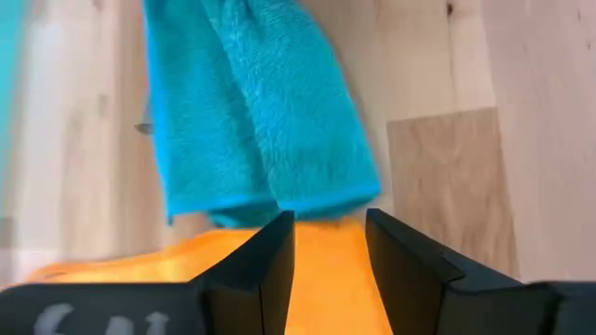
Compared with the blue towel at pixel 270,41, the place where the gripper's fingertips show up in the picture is lower.
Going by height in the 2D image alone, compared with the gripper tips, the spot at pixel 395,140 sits higher.
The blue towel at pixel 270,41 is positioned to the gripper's left.
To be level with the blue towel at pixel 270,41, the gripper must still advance 0.077 metres.
